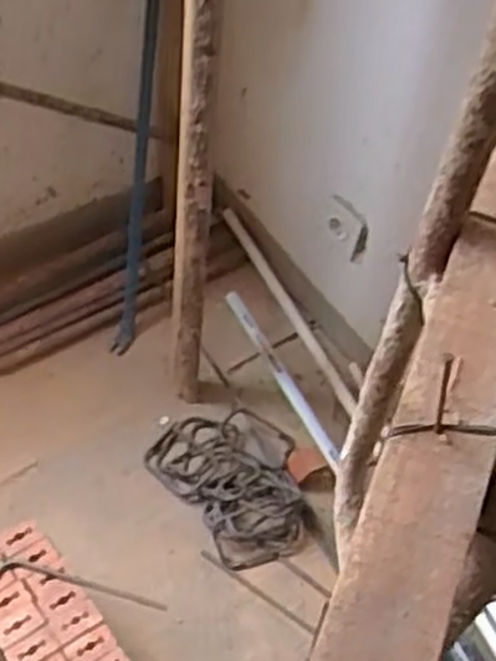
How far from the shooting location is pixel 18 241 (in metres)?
1.753

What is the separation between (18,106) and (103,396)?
0.496m

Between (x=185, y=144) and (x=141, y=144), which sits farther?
(x=141, y=144)

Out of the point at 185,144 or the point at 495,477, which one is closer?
the point at 495,477

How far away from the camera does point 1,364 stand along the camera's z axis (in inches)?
66.00

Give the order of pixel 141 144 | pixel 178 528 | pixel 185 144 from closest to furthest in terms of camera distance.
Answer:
pixel 185 144, pixel 178 528, pixel 141 144

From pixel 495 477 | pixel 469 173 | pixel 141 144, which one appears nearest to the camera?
pixel 495 477

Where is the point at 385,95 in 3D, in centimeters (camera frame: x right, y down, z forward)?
(20.4, -34.1, 141.2)

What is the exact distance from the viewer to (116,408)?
162.7cm

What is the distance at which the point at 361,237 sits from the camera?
1.546 m

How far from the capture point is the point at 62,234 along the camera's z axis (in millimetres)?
1763

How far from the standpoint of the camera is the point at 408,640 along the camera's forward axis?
0.420 meters

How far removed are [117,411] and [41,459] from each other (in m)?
0.158

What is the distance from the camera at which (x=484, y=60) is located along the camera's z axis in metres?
0.491

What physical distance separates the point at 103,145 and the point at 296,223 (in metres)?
0.363

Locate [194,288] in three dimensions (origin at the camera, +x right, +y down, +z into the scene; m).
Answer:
(-0.084, -0.062, 1.472)

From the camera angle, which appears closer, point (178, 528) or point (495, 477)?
point (495, 477)

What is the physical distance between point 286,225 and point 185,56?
60.9cm

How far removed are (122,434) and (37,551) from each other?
1.328ft

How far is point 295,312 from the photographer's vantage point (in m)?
1.759

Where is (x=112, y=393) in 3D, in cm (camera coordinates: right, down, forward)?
(-24.4, 11.6, 165.1)

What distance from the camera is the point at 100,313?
1.729 m

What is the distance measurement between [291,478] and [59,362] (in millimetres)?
491
